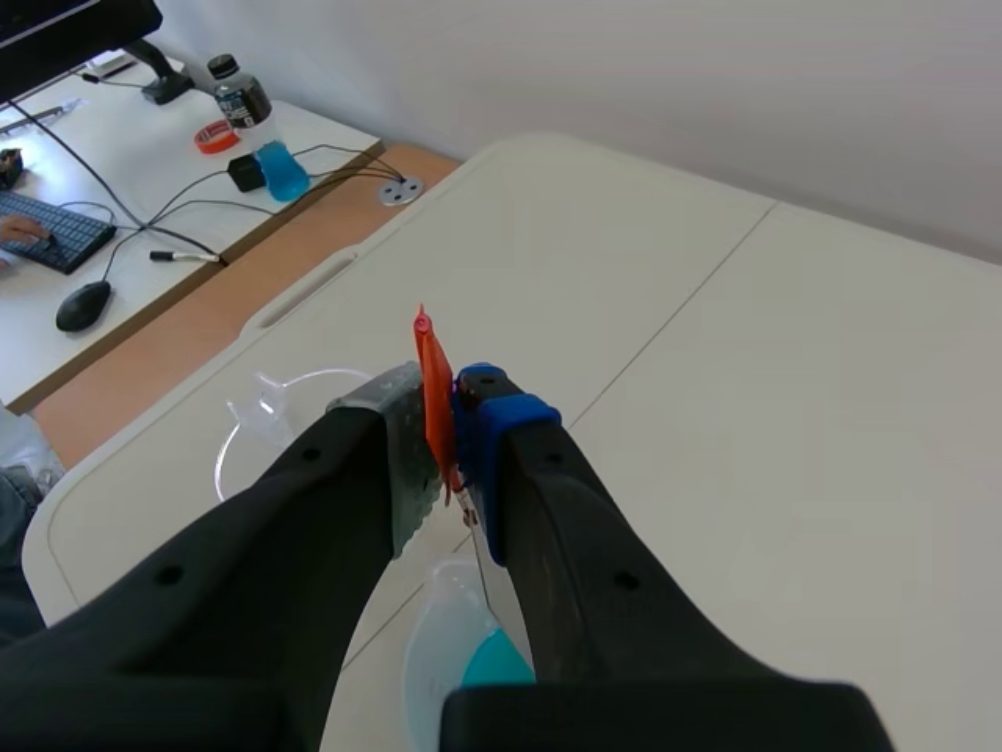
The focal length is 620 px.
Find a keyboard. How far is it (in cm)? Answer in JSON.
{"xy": [79, 238], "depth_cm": 104.1}
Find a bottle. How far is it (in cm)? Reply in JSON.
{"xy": [241, 97], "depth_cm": 87.6}
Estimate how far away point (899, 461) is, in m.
0.33
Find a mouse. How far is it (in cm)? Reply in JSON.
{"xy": [82, 309], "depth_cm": 89.9}
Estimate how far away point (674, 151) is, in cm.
68.7
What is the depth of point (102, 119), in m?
1.38
